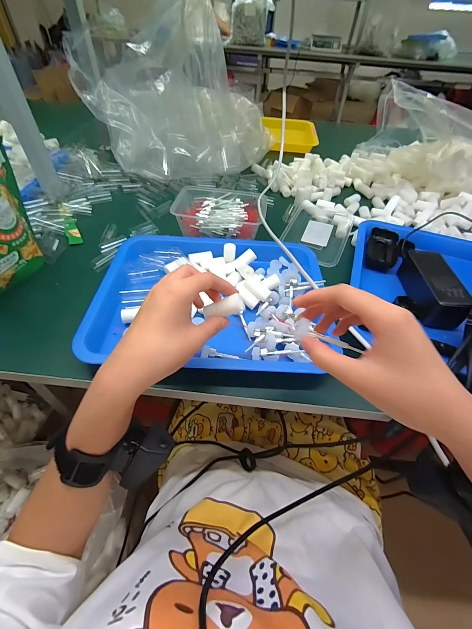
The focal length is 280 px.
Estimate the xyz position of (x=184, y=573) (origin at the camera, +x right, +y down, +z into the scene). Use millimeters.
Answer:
(-49, 244, 266)

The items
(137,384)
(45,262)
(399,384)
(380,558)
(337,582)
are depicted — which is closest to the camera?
(399,384)

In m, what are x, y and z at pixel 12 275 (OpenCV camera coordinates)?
(-0.345, -0.061, 0.427)

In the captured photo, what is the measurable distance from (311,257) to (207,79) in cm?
53.9

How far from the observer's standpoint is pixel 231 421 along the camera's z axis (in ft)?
1.81

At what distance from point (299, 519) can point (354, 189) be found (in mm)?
734

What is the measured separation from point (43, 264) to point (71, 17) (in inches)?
25.18

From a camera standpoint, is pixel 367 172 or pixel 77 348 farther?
pixel 367 172

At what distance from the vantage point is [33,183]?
597 millimetres

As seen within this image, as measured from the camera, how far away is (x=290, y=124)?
1.02 m

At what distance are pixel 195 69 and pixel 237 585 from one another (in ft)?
3.03

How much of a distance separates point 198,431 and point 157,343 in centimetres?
37.0

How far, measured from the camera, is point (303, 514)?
0.37 metres

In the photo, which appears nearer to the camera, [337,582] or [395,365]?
[395,365]

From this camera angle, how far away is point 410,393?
0.18 metres

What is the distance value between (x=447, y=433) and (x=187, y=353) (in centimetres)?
19.2

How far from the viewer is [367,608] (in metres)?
0.28

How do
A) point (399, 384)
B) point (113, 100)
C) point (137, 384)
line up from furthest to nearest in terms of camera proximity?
point (113, 100) → point (137, 384) → point (399, 384)

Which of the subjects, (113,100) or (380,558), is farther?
(113,100)

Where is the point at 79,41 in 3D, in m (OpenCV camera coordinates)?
(-0.385, -0.672, 0.675)

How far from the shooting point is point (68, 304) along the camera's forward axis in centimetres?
51.8

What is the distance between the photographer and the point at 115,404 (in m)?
0.21

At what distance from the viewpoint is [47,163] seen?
1.924 feet
